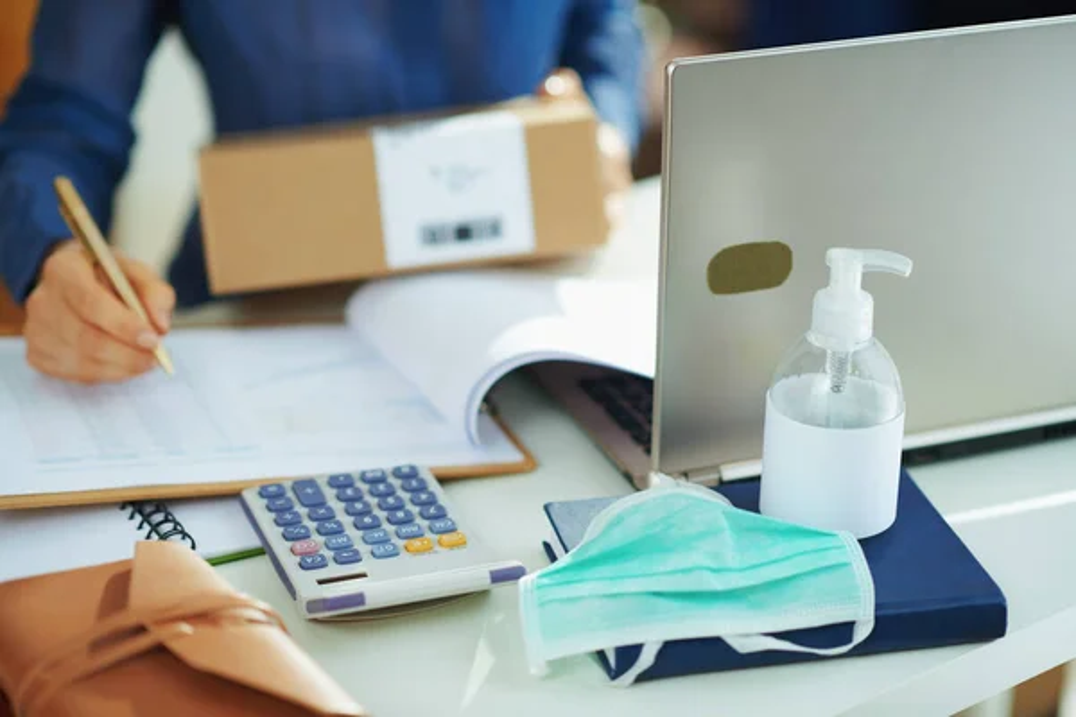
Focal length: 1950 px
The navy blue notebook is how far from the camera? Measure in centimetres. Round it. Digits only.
96
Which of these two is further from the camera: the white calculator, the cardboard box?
cardboard box
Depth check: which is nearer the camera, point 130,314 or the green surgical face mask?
green surgical face mask
